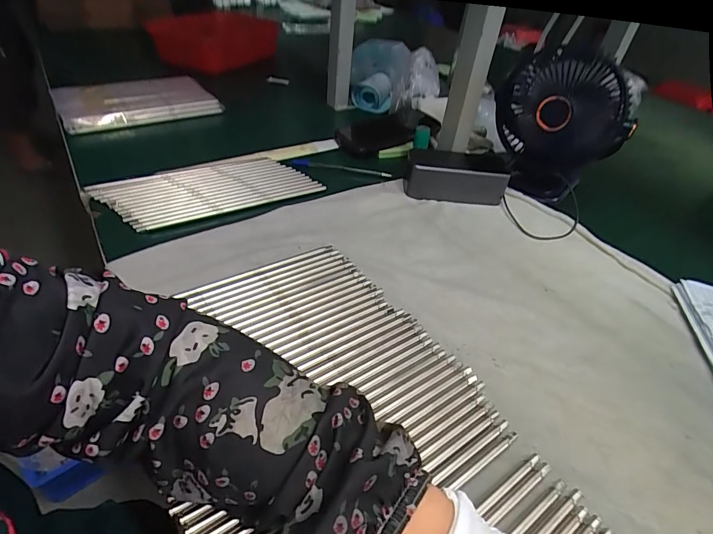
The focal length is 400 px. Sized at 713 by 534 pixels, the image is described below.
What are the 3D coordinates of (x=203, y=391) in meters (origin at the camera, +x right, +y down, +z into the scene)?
(-0.075, 0.061, 0.197)

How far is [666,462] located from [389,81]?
2.786 ft

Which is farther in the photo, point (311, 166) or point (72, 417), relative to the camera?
point (311, 166)

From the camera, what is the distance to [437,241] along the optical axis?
1.534ft

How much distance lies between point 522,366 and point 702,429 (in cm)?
13.9

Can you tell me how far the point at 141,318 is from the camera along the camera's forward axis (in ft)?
0.665

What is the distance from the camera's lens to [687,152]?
33.62 inches

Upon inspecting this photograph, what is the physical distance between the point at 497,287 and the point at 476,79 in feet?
0.925

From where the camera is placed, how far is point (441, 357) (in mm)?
343

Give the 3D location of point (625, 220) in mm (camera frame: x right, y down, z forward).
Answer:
(645, -113, 962)

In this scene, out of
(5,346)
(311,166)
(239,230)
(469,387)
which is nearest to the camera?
(5,346)

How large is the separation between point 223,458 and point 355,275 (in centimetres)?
24.2

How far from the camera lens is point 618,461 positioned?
29.5 cm

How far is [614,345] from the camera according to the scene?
0.376m

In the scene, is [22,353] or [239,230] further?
[239,230]

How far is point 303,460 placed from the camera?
0.194m

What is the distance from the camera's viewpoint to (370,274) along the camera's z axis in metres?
0.421

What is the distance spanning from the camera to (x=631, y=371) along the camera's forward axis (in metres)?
0.356

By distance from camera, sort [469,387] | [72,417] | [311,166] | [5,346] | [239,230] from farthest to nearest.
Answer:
[311,166]
[239,230]
[469,387]
[72,417]
[5,346]

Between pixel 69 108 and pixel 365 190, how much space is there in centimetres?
51.0

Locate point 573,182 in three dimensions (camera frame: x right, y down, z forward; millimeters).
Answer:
(312, -121, 576)

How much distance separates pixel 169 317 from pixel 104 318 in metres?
0.029

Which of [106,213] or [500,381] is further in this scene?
[106,213]
